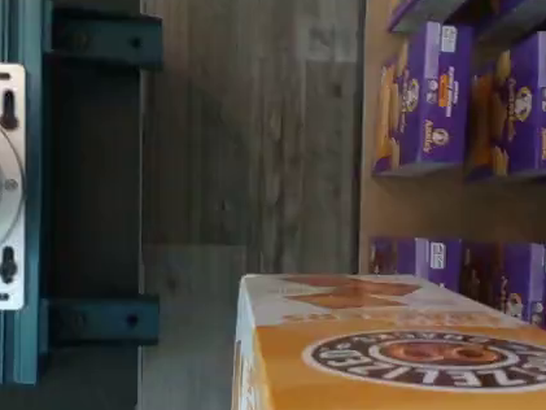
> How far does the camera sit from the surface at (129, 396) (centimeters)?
68.1
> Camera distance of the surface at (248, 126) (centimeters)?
104.1
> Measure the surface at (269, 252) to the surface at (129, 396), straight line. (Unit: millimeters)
388
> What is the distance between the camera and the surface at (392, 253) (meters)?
0.865
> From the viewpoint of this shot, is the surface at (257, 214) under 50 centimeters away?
No
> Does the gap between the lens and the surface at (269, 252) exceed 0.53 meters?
Yes
